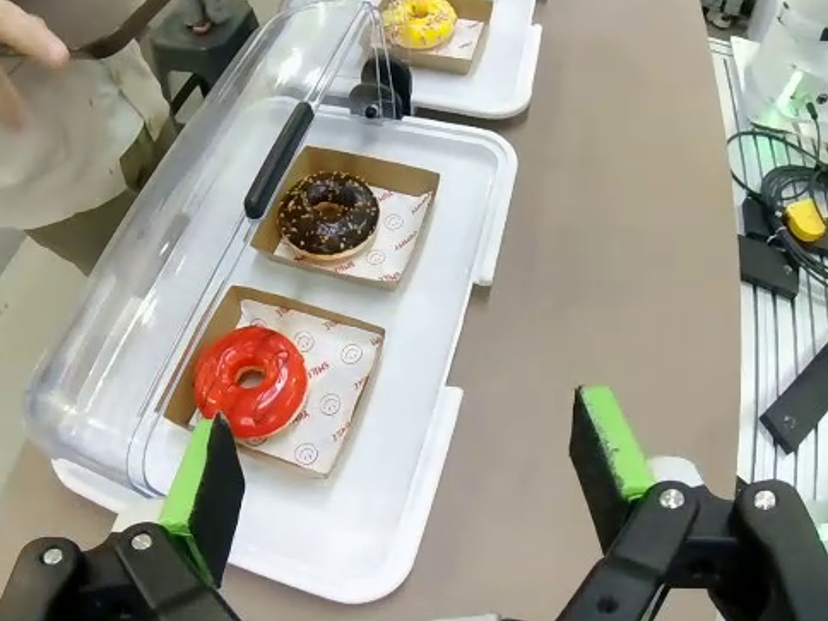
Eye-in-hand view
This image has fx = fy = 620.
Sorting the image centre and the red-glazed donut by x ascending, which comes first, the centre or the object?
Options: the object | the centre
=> the object
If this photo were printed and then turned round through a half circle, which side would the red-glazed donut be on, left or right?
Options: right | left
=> right
